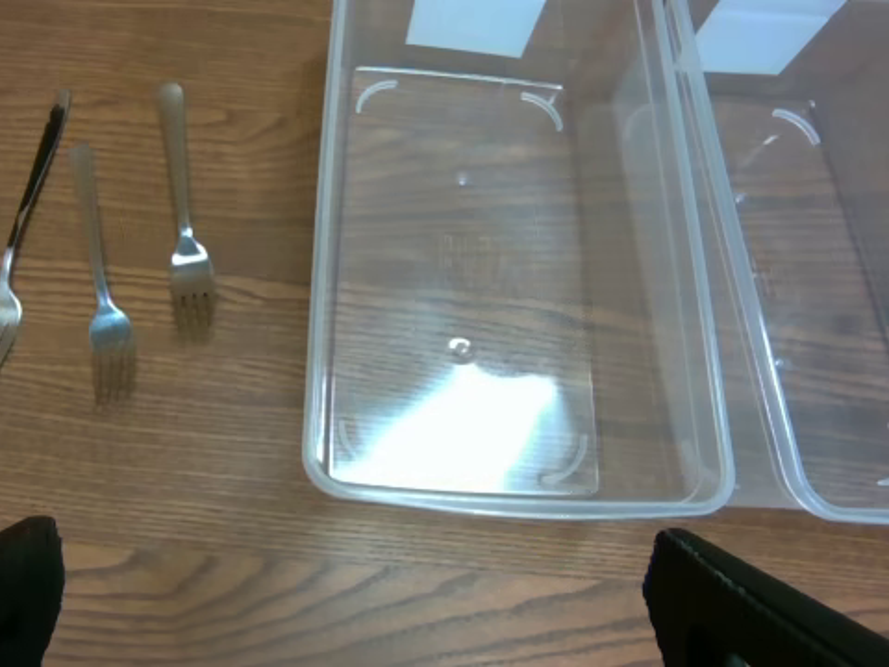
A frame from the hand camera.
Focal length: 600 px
From where the picture was taken, the metal fork near (193, 275) is about 36.1 centimeters away.
The gap from the gripper tips to the metal handle near (173, 100) is around 38.6 centimeters.
To grasp the metal fork near (193, 275), the jaws have to slide left.
The Euclidean distance from the gripper fingertips to the pale fork near (110, 332) is 29.4 centimeters.
